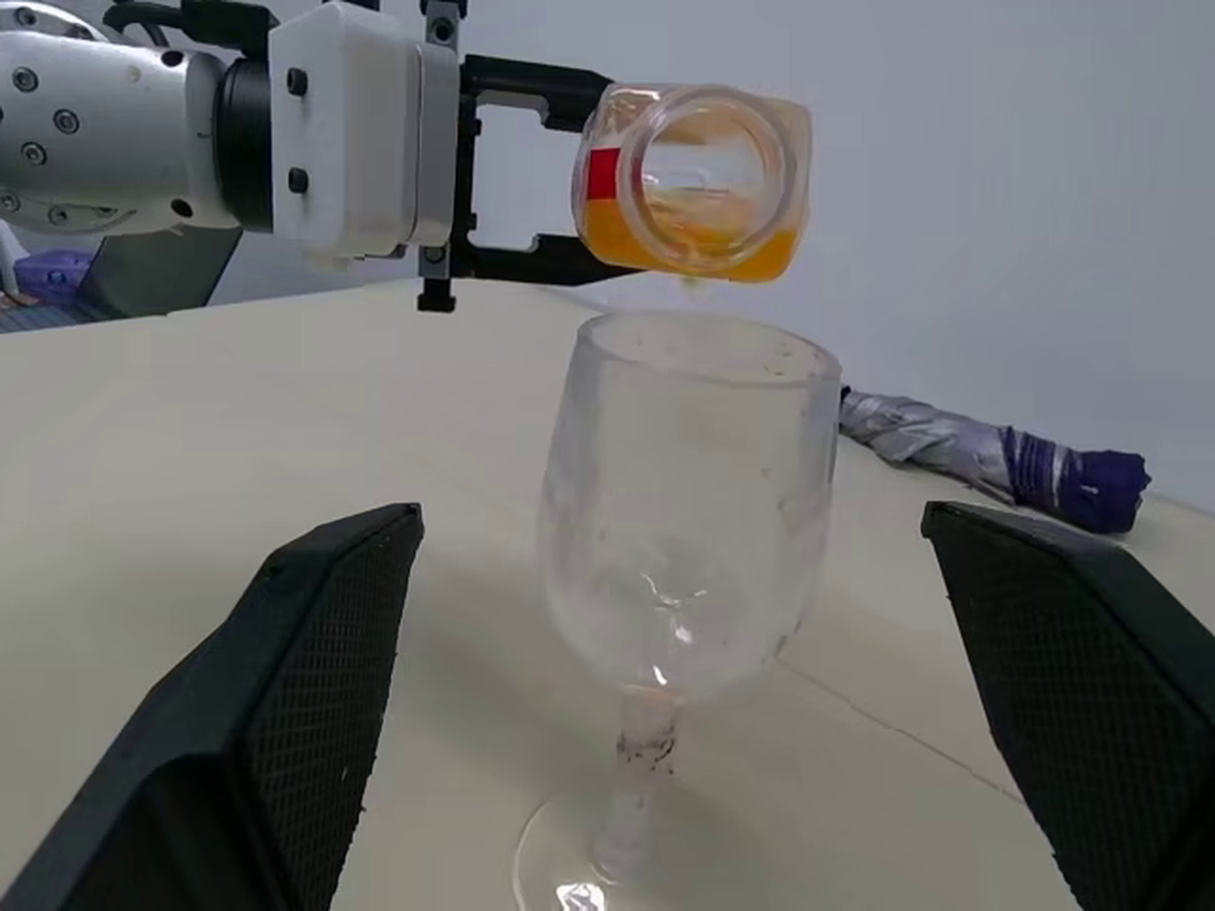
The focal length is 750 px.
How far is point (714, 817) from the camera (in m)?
0.261
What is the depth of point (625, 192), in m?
0.174
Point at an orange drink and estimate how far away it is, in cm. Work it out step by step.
Location: (684, 236)
Endpoints: (575, 170), (808, 190)
Apparent span = sqrt((808 - 575)^2 + (190 - 170)^2) = 234 px
True span ≈ 5.5 cm
Distance from the camera = focal length * true span / apparent span = 750 * 5.5 / 234 = 17.6 cm
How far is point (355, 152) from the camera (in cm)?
17.9
